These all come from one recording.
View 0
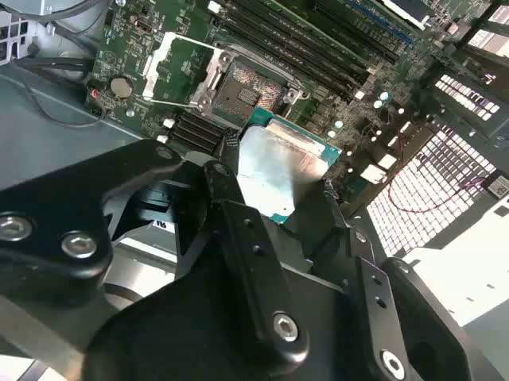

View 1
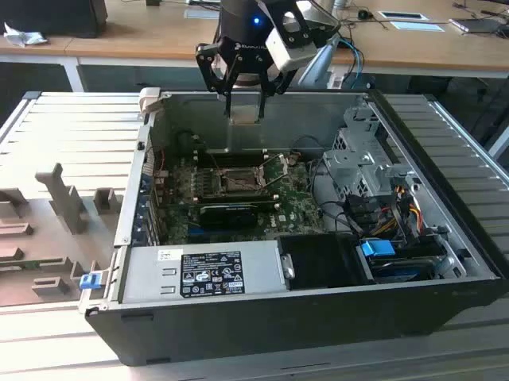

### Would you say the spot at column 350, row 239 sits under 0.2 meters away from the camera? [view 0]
Yes

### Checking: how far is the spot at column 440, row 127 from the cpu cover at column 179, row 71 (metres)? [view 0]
0.248 meters

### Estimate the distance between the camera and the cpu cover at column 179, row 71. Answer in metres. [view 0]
0.298 meters

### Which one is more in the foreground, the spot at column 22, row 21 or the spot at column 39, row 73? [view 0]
The spot at column 22, row 21

